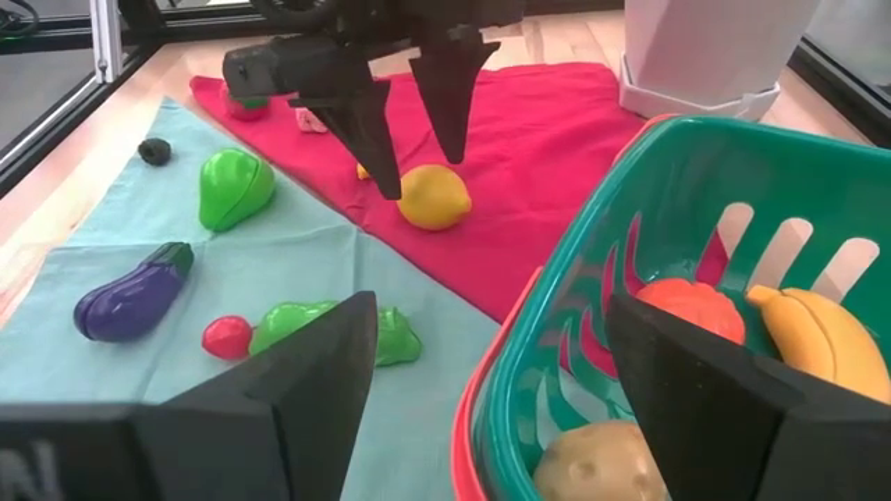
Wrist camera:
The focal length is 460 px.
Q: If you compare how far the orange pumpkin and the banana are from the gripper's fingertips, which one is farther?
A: The banana.
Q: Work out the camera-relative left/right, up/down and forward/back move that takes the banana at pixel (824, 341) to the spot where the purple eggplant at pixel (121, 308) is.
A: Left: 350 mm, up: 8 mm, forward: 51 mm.
